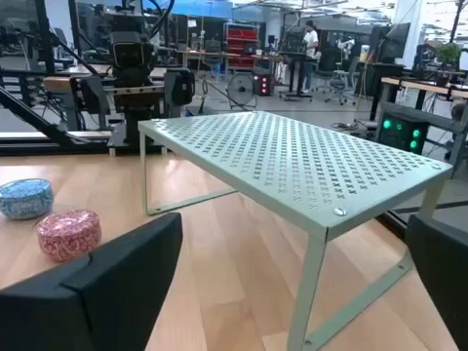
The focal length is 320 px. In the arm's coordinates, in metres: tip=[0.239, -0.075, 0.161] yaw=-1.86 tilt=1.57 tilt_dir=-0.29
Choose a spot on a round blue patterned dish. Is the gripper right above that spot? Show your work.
Round blue patterned dish: pixel (23, 195)
Going straight down, the gripper lands: below the image
Error right in the image ≈ -0.323 m
Error up in the image ≈ 0.279 m
Image right, in the arm's axes = (cos(yaw), sin(yaw)) = (cos(-1.86), sin(-1.86)) = (-0.285, -0.958)
Image up, in the arm's axes = (-sin(yaw), cos(yaw)) = (0.958, -0.285)
Move = error right × image right + error up × image up = -0.323 × (-0.285, -0.958) + 0.279 × (0.958, -0.285) = (0.359, 0.230) m
Target = tip + move = (0.239, -0.075) + (0.359, 0.230) = (0.598, 0.155) m
Length of the move = √(0.359² + 0.230²) = 0.426 m
Lined up (within 0.02 m)? 0.426 ≥ 0.02, so no
